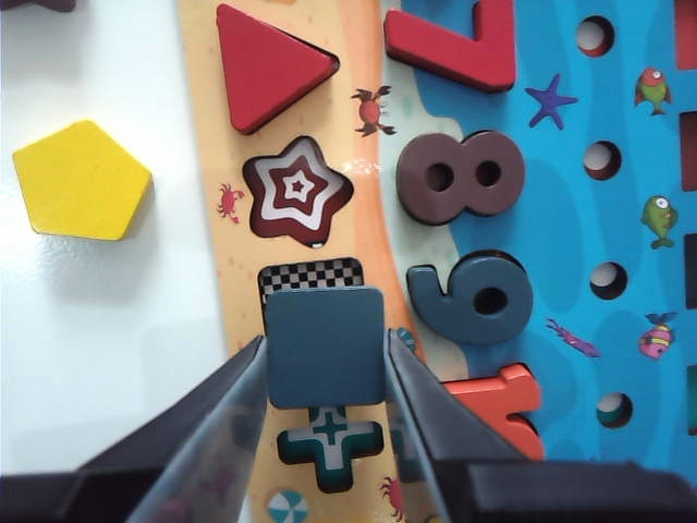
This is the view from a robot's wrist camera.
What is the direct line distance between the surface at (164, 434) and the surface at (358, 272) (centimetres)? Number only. 8.3
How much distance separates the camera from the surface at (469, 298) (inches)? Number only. 6.1
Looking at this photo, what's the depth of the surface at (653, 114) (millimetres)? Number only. 157
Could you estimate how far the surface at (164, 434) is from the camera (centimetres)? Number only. 9.1
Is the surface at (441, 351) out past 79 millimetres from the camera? Yes.
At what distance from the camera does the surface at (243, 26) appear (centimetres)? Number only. 14.4
